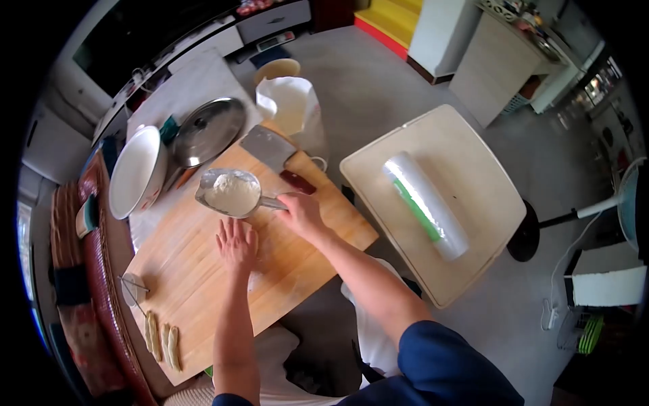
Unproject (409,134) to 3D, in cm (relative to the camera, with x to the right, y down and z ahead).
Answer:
(23.0, -24.7, 59.7)

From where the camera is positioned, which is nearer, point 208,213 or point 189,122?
point 208,213

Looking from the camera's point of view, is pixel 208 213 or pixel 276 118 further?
pixel 276 118

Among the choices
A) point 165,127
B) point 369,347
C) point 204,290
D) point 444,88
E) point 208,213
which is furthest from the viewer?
point 444,88

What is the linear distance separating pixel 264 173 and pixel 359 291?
15.36 inches

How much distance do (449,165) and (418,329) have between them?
0.511m

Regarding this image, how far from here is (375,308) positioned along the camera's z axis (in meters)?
0.338

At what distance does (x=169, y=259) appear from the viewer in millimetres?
498

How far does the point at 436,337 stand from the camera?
0.215 metres

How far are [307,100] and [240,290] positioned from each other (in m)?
0.580

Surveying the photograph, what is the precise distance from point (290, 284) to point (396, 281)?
0.257m

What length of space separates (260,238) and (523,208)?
861 millimetres

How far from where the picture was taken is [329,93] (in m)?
1.137

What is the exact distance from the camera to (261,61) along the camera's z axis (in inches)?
49.80

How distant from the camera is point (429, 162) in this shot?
57.8 cm

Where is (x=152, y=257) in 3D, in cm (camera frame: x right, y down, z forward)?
(-63.6, 15.8, 49.8)

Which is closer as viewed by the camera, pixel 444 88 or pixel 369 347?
pixel 369 347

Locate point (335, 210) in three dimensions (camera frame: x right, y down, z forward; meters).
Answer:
(-0.001, -0.003, 0.503)

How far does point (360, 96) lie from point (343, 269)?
109.1 cm

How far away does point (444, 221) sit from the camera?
1.544 feet

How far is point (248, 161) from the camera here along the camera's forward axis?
1.824ft

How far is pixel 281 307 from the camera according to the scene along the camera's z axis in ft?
1.504

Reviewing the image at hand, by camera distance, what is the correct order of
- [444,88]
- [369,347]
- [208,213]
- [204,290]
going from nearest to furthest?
[369,347]
[204,290]
[208,213]
[444,88]
